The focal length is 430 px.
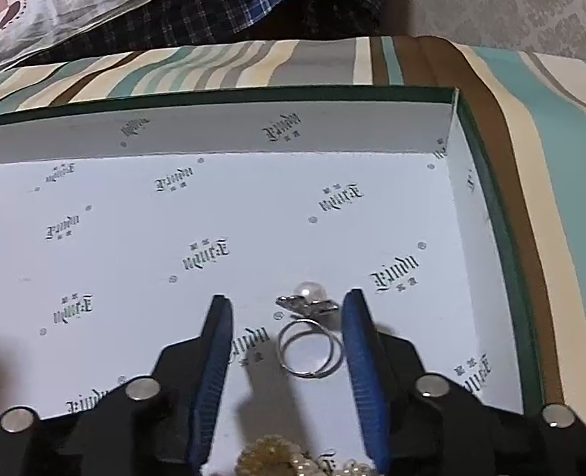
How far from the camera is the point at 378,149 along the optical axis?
18.7cm

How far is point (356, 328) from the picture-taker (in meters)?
0.100

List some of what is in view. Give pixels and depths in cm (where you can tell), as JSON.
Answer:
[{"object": "silver pearl ring", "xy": [309, 342]}, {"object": "white box", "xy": [187, 102], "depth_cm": 18.2}]

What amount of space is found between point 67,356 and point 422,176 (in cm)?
16.3

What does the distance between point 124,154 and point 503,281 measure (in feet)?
0.601

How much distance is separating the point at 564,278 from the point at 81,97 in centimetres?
28.9

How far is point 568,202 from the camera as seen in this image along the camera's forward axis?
0.158 m

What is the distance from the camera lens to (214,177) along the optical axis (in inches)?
7.52

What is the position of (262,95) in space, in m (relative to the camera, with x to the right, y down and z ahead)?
(-0.013, -0.061, 0.176)

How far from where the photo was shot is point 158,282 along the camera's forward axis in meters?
0.159

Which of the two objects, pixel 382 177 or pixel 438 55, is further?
pixel 438 55

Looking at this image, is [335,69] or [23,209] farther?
[335,69]

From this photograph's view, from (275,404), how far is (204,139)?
125mm

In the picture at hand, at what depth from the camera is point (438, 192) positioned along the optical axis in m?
0.172

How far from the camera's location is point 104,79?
0.870 feet

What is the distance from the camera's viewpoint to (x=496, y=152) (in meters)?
0.179

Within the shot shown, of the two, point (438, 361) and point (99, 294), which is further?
point (99, 294)

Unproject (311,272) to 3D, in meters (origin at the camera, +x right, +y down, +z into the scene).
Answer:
(0.007, 0.013, 0.156)
